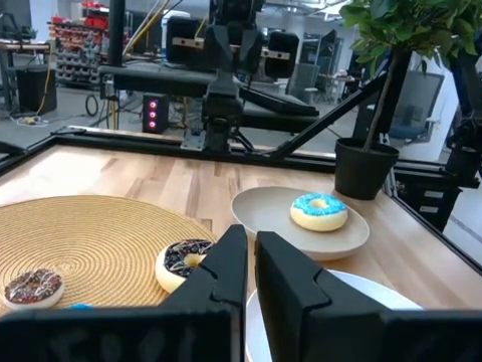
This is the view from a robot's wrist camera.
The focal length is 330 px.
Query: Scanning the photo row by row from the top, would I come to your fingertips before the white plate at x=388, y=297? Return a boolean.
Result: True.
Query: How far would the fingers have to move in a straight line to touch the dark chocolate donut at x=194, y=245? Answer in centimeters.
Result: 26.9 cm.
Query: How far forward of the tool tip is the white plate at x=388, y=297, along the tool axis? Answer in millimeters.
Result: 215 mm.
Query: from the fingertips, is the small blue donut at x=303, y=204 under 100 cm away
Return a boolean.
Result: True
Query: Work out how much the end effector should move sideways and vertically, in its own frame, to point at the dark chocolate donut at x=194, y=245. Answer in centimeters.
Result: Left 4.6 cm, down 13.7 cm.
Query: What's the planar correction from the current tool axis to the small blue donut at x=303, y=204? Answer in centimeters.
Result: Right 11.3 cm, down 15.1 cm.
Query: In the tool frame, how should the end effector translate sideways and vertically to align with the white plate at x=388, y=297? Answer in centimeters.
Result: Right 18.1 cm, down 19.9 cm.
